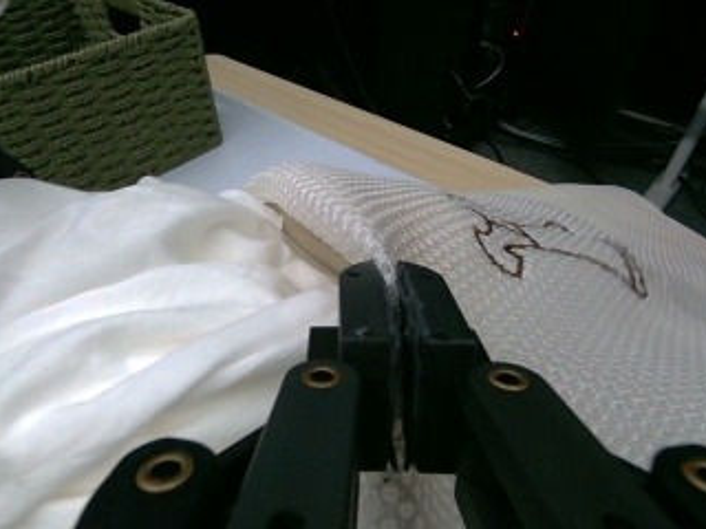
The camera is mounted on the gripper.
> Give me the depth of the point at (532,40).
1606 millimetres.
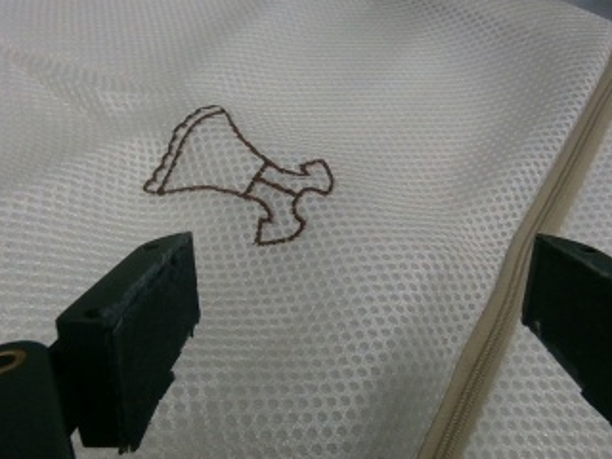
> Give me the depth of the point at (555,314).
86 millimetres.
